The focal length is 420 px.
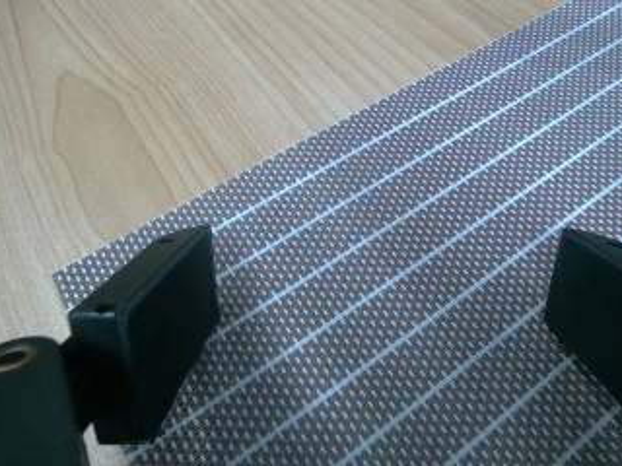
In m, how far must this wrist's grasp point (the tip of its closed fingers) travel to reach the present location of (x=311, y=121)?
0.051

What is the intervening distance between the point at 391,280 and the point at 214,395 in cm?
4.8

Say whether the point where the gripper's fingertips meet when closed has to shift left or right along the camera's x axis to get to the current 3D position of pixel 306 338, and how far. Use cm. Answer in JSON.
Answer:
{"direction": "left", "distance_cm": 1.7}

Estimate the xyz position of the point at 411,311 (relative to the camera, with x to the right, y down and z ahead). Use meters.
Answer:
(0.024, 0.019, 0.099)

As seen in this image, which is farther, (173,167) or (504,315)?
(173,167)

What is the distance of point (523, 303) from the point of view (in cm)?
9.8

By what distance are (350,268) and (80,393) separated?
0.206ft

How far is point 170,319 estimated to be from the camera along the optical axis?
0.073m

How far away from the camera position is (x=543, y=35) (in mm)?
141

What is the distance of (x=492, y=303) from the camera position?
3.88 inches

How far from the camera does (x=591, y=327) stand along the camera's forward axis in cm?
7.4

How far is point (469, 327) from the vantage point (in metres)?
0.096

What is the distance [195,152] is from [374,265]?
0.065m

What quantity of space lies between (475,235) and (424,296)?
22mm

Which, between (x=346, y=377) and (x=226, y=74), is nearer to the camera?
(x=346, y=377)

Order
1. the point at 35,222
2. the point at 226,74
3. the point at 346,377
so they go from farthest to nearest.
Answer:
1. the point at 226,74
2. the point at 35,222
3. the point at 346,377

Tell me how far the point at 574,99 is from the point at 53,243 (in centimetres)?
15.9

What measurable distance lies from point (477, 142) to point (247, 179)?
0.222 ft

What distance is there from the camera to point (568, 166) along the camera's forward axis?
0.115 metres

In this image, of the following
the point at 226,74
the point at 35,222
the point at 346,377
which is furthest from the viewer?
the point at 226,74

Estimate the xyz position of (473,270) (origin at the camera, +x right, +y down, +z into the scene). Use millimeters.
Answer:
(41, 10, 103)

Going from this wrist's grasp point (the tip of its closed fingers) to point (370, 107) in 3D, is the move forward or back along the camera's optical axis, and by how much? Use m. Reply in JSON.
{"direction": "forward", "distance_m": 0.020}

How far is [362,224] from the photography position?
11.1 cm

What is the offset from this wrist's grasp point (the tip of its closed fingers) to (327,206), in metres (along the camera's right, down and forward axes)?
(-0.012, -0.016, 0.004)

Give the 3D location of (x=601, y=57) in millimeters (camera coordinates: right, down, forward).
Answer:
(98, -59, 135)

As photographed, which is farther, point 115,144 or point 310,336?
point 115,144

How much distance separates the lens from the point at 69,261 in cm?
11.5
